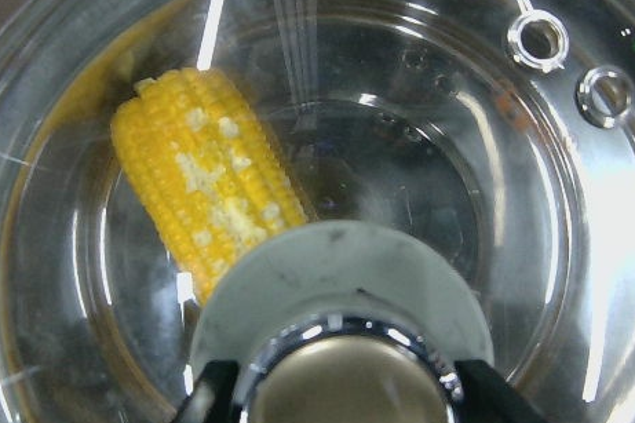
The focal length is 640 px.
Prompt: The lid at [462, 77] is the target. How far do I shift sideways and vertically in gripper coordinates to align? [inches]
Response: Right 2 in, then up 3 in

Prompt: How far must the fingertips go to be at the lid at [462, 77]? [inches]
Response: 5 in

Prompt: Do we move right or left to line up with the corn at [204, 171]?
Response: Left

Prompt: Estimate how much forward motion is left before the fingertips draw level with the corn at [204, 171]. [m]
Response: 0.06 m

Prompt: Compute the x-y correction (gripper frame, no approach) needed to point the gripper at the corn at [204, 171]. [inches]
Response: Left 2 in, then up 2 in

